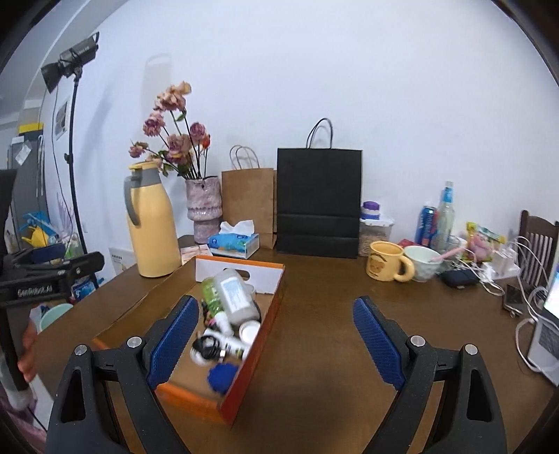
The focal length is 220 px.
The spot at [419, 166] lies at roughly 57.8 cm from the camera.
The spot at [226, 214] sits 74.9 cm from the camera.
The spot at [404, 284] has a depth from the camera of 46.3 cm.
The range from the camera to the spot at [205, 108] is 68.0 cm.
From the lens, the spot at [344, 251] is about 62.1 cm away.
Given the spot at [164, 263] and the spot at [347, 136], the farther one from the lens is the spot at [347, 136].
